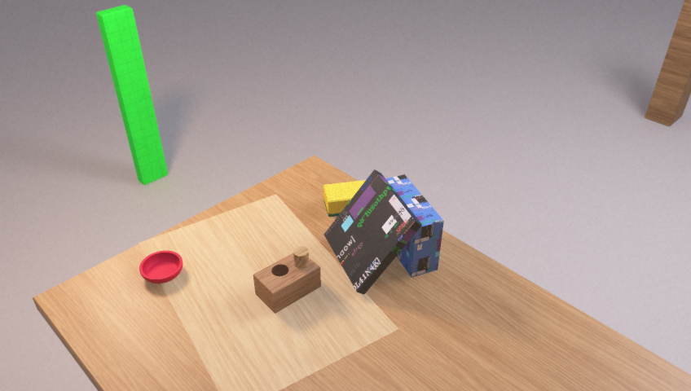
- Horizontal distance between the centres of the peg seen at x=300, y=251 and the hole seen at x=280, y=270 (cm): 4
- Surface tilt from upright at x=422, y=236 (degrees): 0
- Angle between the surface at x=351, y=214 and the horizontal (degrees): 51
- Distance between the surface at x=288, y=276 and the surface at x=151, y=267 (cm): 25
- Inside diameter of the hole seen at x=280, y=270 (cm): 3
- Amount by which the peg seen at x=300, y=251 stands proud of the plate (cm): 3
